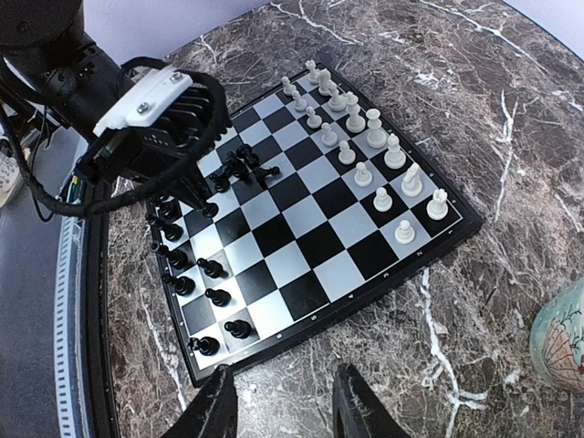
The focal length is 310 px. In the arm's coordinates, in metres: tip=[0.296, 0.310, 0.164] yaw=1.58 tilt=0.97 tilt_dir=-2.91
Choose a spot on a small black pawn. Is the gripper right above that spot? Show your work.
Small black pawn: pixel (212, 268)
Going straight down, the gripper lands at: (346, 372)
Gap right in the image ≈ -0.112 m
Gap up in the image ≈ 0.092 m
Image right, in the arm's axes = (cos(yaw), sin(yaw)) = (cos(1.58), sin(1.58)) = (-0.009, 1.000)
Image up, in the arm's axes = (-sin(yaw), cos(yaw)) = (-1.000, -0.009)
Move = gap right × image right + gap up × image up = -0.112 × (-0.009, 1.000) + 0.092 × (-1.000, -0.009) = (-0.091, -0.113) m
Target = tip + move = (0.296, 0.310) + (-0.091, -0.113) = (0.205, 0.197) m
Distance to move = √((-0.091)² + (-0.113)²) = 0.145 m
Lined up (within 0.02 m)? 0.145 ≥ 0.02, so no
